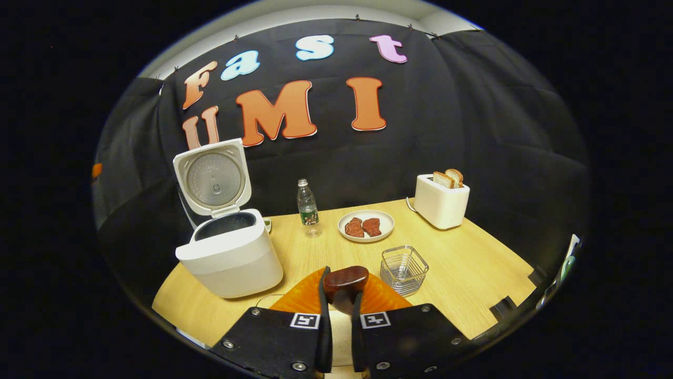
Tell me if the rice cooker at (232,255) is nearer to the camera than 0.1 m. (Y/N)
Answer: N
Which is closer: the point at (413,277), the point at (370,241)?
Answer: the point at (413,277)
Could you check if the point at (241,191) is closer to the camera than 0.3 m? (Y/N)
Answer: N
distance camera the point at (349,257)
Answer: about 0.444 m
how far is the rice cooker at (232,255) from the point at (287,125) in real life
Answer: about 0.625 m
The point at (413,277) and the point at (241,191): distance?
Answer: about 0.537 m
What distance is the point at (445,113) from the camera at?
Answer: about 0.666 m
